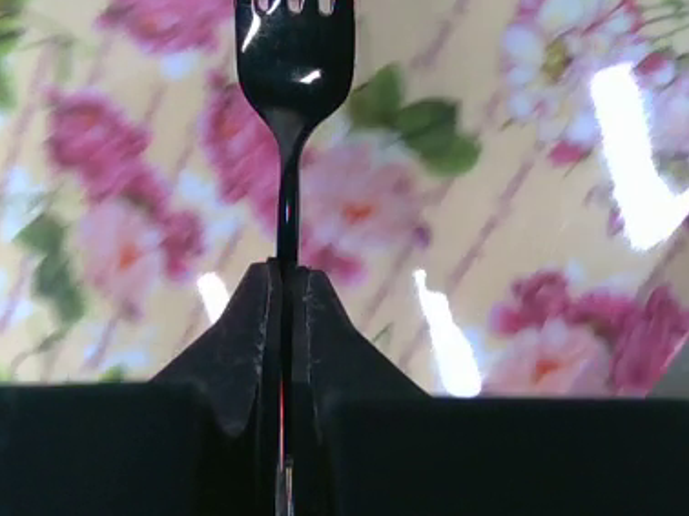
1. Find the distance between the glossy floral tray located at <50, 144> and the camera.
About 0.209 meters.
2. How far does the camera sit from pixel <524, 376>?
About 0.200 meters.
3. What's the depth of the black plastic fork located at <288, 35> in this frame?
About 0.135 meters.
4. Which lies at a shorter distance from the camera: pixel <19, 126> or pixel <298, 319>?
Pixel <298, 319>.
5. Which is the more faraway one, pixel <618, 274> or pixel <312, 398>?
Pixel <618, 274>.
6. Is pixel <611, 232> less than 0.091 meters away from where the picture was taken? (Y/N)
N.
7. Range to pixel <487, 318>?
About 0.196 meters.
